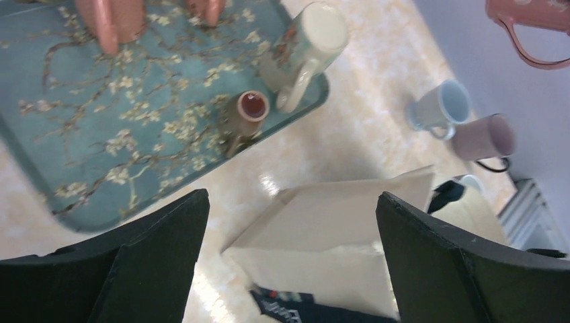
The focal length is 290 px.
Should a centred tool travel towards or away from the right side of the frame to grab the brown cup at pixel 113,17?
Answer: Away from
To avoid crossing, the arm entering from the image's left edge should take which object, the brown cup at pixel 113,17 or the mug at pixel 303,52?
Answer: The brown cup
